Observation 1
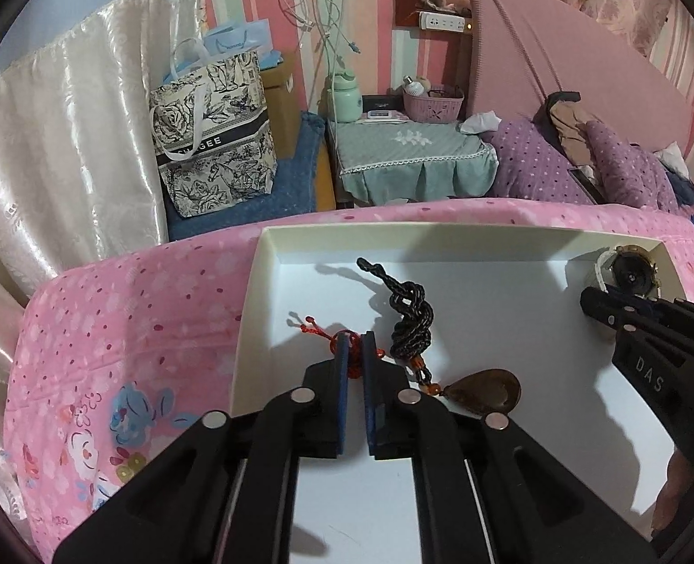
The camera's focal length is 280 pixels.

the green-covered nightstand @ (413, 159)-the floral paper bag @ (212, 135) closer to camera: the floral paper bag
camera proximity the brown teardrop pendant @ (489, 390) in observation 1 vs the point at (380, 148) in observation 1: the brown teardrop pendant @ (489, 390) in observation 1
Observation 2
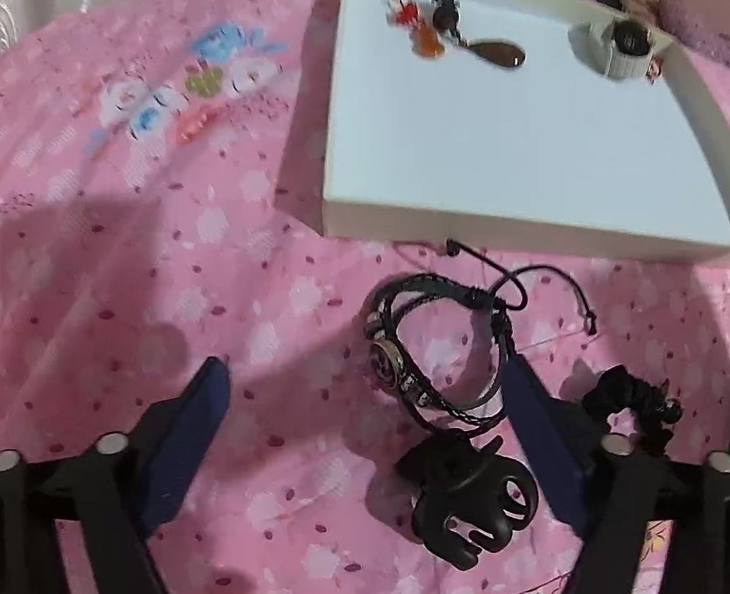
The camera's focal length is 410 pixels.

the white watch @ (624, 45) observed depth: 0.26 m
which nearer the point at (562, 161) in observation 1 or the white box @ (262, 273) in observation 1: the white box @ (262, 273) in observation 1
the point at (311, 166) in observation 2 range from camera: 0.20 m
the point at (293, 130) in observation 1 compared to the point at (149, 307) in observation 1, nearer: the point at (149, 307) in observation 1
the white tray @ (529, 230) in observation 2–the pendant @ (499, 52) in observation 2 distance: 0.15 m
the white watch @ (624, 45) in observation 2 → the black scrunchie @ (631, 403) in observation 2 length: 0.31 m
